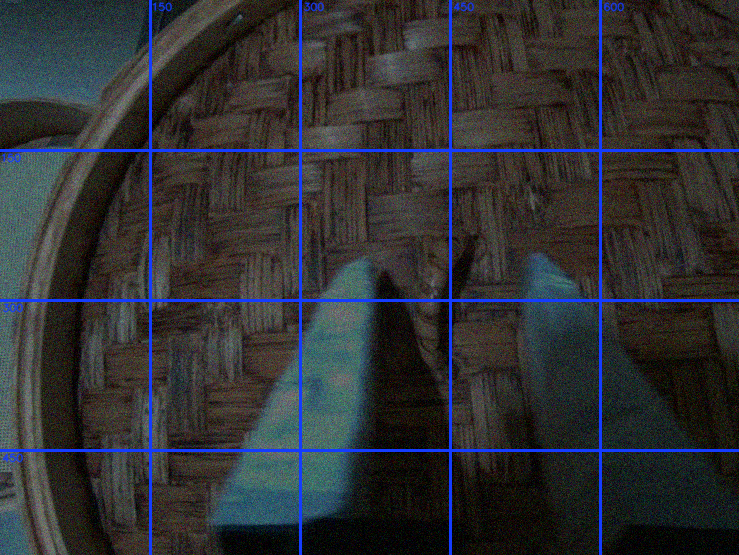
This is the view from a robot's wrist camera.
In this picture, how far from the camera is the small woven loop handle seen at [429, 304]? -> Around 5.1 in.
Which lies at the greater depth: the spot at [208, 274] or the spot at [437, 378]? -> The spot at [208, 274].
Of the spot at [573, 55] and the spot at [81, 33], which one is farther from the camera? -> The spot at [81, 33].
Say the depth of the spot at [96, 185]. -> Around 6.7 in.
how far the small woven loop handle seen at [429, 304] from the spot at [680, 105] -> Around 3.9 in.
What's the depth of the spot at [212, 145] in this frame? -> Around 6.8 in.
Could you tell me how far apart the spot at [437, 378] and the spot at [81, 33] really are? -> Around 23.1 in.
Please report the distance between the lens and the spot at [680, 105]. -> Around 5.6 in.
